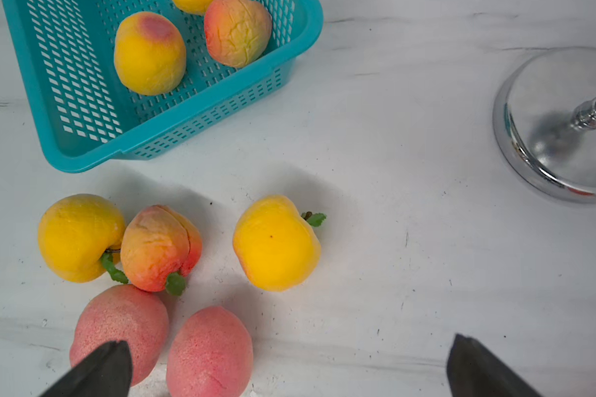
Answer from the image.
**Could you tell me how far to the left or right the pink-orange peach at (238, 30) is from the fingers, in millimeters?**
The side offset from the fingertips to the pink-orange peach at (238, 30) works out to 51 millimeters to the left.

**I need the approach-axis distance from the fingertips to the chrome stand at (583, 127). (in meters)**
Depth-wise, along the approach, the chrome stand at (583, 127) lies in front of the fingers by 0.235 meters.

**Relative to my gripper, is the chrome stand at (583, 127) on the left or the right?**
With the gripper as reference, the chrome stand at (583, 127) sits to the right.

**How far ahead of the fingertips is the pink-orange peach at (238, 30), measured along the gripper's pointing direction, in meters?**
Only counting the approach direction, the pink-orange peach at (238, 30) is forward of the fingertip plane by 0.294 meters.

